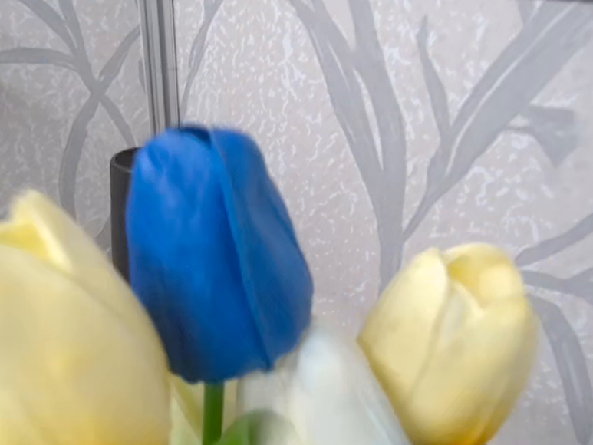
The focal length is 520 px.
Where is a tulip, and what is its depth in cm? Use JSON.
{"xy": [448, 338], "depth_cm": 10.0}
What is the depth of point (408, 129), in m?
0.476
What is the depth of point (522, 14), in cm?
37.4
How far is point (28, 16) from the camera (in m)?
0.614
